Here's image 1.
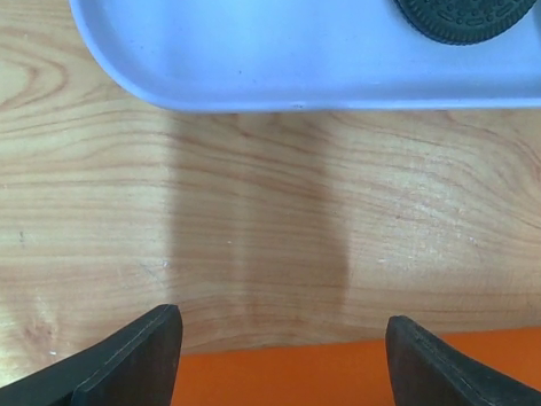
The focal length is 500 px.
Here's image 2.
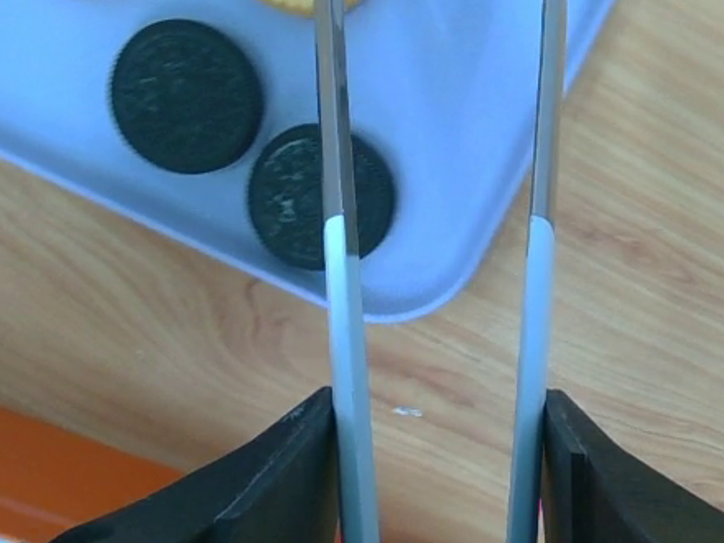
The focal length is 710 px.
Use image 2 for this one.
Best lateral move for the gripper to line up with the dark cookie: left.
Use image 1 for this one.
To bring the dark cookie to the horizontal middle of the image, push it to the left.
